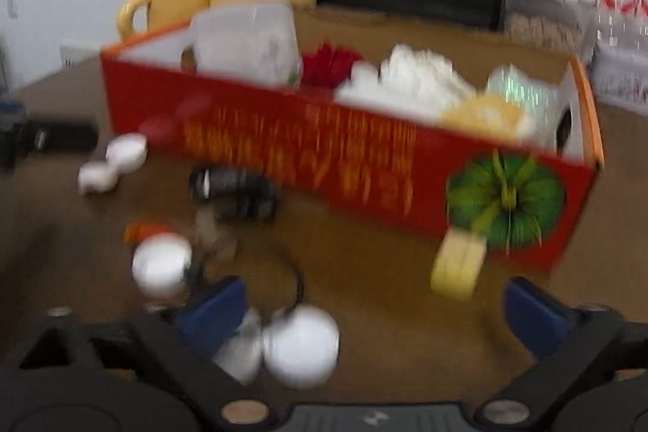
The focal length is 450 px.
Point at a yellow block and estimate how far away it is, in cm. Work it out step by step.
Pixel: (458, 264)
Edge pixels: (435, 257), (480, 272)
Size in pixels = sqrt((480 - 435)^2 + (272 - 257)^2) = 47 px
Real size ≈ 2.3 cm
Distance from the camera = focal length * real size / size in pixels = 450 * 2.3 / 47 = 22.0 cm
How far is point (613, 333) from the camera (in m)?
0.08
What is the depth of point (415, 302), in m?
0.20
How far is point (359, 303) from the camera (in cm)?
19.9
